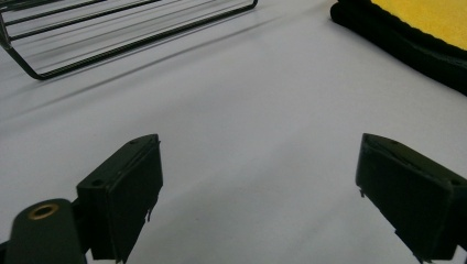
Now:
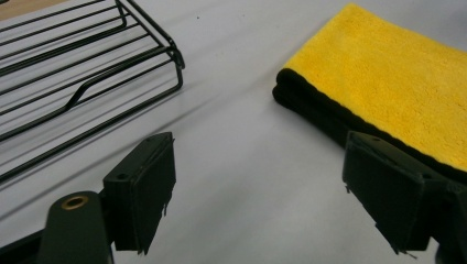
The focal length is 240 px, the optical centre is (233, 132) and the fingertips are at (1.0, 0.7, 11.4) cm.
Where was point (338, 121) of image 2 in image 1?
[387, 27]
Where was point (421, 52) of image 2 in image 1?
out of view
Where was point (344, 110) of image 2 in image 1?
[395, 19]
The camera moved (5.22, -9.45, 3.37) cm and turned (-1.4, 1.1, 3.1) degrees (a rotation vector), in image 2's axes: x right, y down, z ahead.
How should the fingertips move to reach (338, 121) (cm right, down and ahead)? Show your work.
Match in image 1: (387, 27)
Lens distortion: small
Without the rotation = (387, 27) rotated by (1.4, -1.1, -3.1) degrees = (376, 13)
Parallax in y = 13 - 121 = -108 px
Pixels from centre = 13 - 132 = -119 px
Depth = (focal length * move down - pixels from centre * move ahead) / parallax = (240 * (-9.45) - (-119) * 3.37) / (-108) = (-2268 - (-401.03)) / (-108) = -1866.97 / (-108) = 17.3 cm
Right of the camera = (x - centre x) * depth / focal length = (338 - 233) * 17.3 / 240 = 7.6 cm
Down from the camera = (y - centre y) * depth / focal length = (121 - 132) * 17.3 / 240 = -0.8 cm
From the fingertips = (right, down, depth) - fingertips = (7.6, -0.8, 17.3) - (1.0, 0.7, 11.4) = (6.6, -1.5, 5.9) cm
Would the fingertips close on that exact spot? no
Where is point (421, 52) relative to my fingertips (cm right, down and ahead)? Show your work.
Match in image 1: out of view, so can't triangulate
Depth: about 21.9 cm
Right of the camera: about 17.3 cm
Down from the camera: about -7.4 cm
From the fingertips = (right, down, depth) - fingertips = (17.3, -7.4, 21.9) - (1.0, 0.7, 11.4) = (16.3, -8.1, 10.5) cm
Would the fingertips close on that exact spot? no
